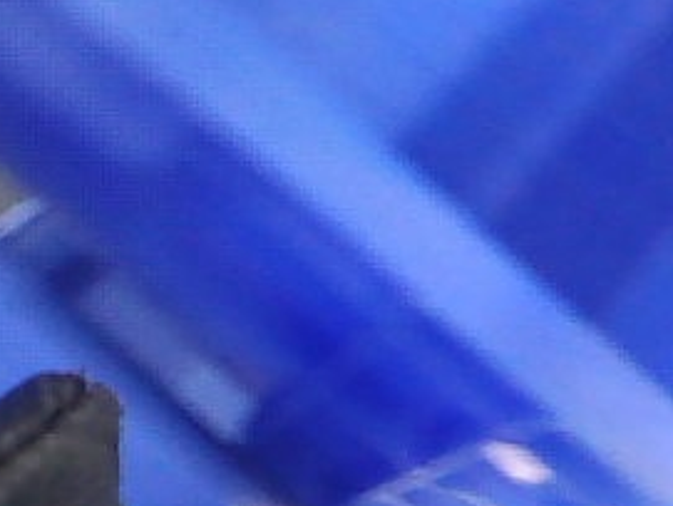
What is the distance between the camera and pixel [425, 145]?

It's 14.9 inches away.

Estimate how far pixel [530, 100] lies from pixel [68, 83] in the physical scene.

~8.7 inches

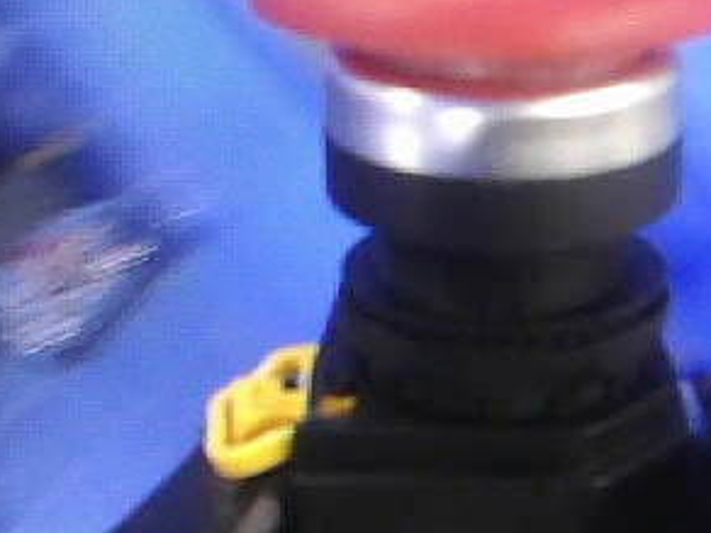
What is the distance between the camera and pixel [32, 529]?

It's 11.8 inches away.

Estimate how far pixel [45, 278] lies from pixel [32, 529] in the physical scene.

~2.4 inches

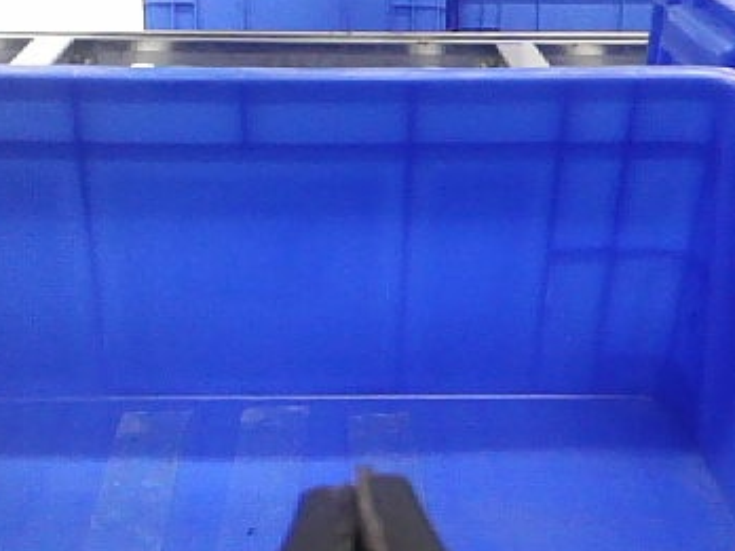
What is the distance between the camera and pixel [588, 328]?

It's 19.0 inches away.

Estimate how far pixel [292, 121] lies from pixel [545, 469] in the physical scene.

~7.3 inches

